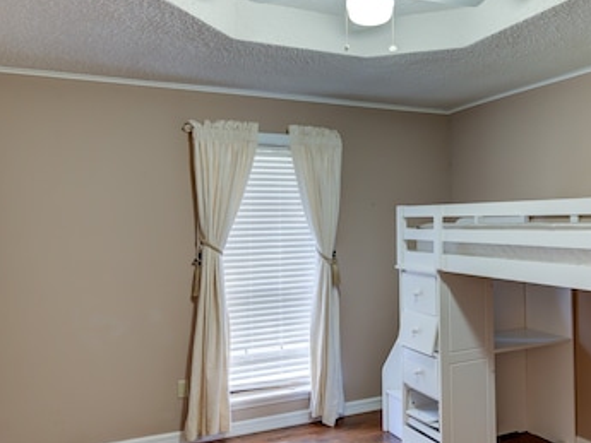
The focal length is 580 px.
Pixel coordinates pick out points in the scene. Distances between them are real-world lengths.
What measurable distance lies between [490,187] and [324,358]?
1753 mm

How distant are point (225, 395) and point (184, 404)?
0.89 feet

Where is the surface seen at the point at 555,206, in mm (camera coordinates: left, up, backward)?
(-1098, 65, -2315)

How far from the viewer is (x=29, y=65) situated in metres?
3.65

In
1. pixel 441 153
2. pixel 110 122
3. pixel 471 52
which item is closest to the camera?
pixel 471 52

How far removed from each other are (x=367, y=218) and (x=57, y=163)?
2.10 metres

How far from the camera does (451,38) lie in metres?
3.05

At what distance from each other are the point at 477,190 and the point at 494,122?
55 centimetres

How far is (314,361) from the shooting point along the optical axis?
424 cm

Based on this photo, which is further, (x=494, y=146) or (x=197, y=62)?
(x=494, y=146)

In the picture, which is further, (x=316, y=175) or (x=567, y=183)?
(x=316, y=175)

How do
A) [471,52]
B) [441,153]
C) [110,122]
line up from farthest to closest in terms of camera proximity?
[441,153], [110,122], [471,52]

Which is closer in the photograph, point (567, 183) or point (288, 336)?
point (567, 183)

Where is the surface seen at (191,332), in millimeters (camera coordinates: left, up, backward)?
(668, -735, -4041)

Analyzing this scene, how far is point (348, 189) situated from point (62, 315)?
206cm

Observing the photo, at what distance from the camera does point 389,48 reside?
3150 millimetres

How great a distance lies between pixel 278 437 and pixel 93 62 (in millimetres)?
2644

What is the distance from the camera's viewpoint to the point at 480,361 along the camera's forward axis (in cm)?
324

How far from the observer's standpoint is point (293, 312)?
427cm

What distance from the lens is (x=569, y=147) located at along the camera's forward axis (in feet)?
11.2

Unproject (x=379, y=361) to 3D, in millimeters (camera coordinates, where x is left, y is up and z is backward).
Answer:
(-657, -1081, -4461)

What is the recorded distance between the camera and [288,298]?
14.0 feet

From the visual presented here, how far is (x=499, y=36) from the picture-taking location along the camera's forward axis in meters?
2.80
